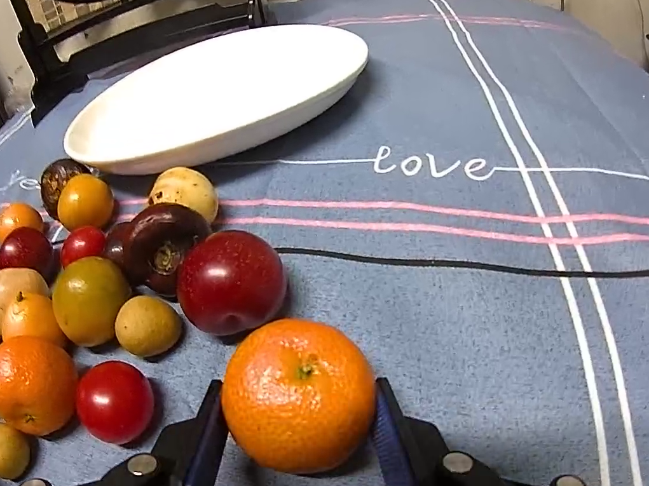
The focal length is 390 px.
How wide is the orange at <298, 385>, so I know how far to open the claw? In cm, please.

Around 4.1 centimetres

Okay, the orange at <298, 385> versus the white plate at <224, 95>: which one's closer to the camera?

The orange

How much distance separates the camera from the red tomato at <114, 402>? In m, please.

Around 0.120 metres

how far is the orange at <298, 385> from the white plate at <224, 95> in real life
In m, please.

Around 0.287 metres

